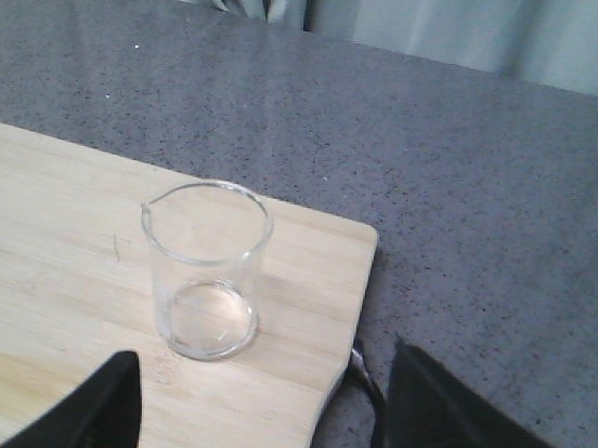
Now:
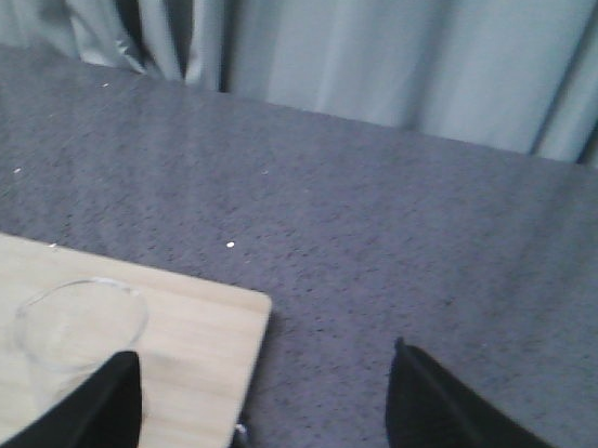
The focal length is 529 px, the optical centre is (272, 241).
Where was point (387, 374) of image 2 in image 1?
[504, 317]
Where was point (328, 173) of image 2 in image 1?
[424, 115]
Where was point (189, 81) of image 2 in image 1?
[271, 19]
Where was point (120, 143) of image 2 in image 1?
[207, 76]
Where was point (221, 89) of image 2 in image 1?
[305, 28]
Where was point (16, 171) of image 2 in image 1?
[107, 97]
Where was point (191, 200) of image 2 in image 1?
[282, 134]
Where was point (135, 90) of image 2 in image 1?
[219, 26]
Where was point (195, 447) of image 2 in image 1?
[313, 366]
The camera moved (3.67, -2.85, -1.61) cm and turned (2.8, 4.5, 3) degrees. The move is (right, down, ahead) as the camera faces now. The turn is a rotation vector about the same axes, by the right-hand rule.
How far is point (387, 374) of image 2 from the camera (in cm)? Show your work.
Match in image 1: (504, 317)
Lens distortion: small
With the camera's turn undone = (504, 317) rotated by (-2.8, -4.5, -3) degrees = (462, 330)
Parallax in x = 462 - 387 = 75 px
Pixels from centre = 462 - 272 = 190 px
Depth = (focal length * move right - pixels from centre * move ahead) / parallax = (529 * 3.67 - 190 * (-1.61)) / 75 = (1941.43 - (-305.9)) / 75 = 2247.33 / 75 = 30.0 cm
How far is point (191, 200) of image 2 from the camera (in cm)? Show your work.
Match in image 1: (282, 134)
Lens distortion: small
With the camera's turn undone = (282, 134) rotated by (-2.8, -4.5, -3) degrees = (236, 161)
Parallax in x = 236 - 191 = 45 px
Pixels from centre = 236 - 272 = -36 px
Depth = (focal length * move right - pixels from centre * move ahead) / parallax = (529 * 3.67 - (-36) * (-1.61)) / 45 = (1941.43 - 57.96) / 45 = 1883.47 / 45 = 41.9 cm
